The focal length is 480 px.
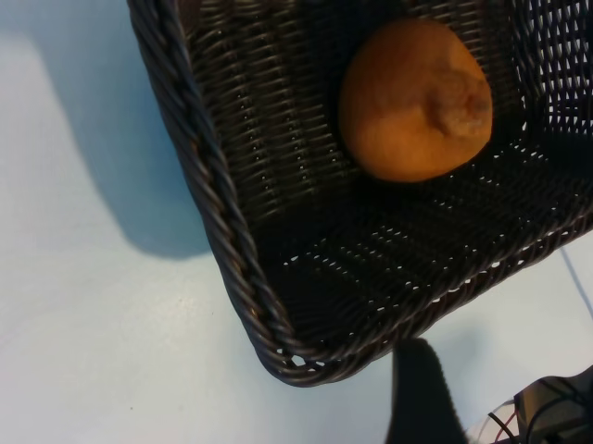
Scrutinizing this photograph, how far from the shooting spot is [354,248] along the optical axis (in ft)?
0.822

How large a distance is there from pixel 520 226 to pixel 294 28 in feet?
0.482

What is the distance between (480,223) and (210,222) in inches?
5.74

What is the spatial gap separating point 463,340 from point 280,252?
19.5 centimetres

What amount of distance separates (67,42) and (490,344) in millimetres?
361

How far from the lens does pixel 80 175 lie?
0.206m

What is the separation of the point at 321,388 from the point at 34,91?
0.228 metres

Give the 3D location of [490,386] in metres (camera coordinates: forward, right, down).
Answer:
(0.401, 0.157, 0.147)

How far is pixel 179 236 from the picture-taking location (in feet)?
0.770

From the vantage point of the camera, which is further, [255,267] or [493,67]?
[493,67]

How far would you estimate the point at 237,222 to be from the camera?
0.167 m

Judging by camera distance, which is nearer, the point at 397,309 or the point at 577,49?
the point at 397,309

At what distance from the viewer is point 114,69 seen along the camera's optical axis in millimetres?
205

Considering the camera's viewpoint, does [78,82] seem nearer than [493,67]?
Yes

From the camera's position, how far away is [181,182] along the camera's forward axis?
0.230 m

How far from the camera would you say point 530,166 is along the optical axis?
0.923ft

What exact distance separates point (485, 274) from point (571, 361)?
31.7cm

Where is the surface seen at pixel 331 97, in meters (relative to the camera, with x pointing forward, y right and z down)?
(0.251, 0.015, -0.059)

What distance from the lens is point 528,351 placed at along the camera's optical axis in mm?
422

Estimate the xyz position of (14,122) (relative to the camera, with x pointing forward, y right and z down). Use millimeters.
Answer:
(190, -113, -34)

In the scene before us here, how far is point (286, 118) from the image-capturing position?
0.789ft
